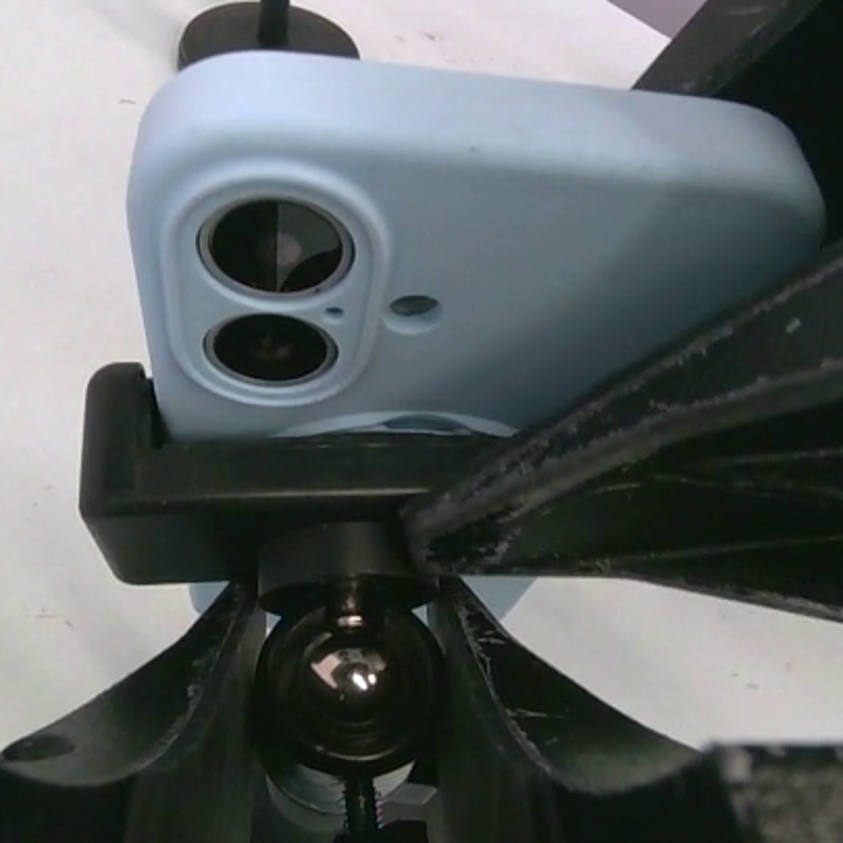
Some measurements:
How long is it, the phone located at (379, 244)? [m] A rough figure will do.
~0.08 m.

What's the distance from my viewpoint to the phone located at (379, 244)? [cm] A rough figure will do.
~9 cm.

